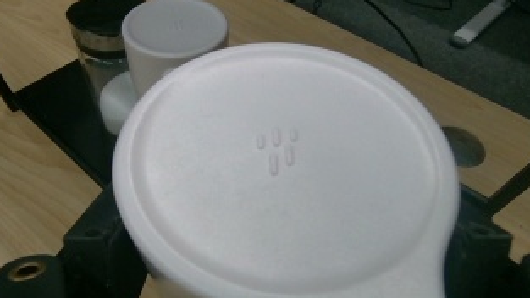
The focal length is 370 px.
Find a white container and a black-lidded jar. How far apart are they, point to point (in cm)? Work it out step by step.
White container: pixel (287, 185), depth ~ 7.2 cm
Black-lidded jar: pixel (97, 12), depth ~ 25.0 cm
Offset across the image ~ 14.9 cm
Depth offset = 25.0 - 7.2 = 17.8 cm
Distance = sqrt(offset across the image**2 + depth offset**2) = sqrt(14.9**2 + 17.8**2) = 23.2 cm
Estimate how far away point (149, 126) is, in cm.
8.2
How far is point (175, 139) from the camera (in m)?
0.080
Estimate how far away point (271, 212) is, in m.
0.069
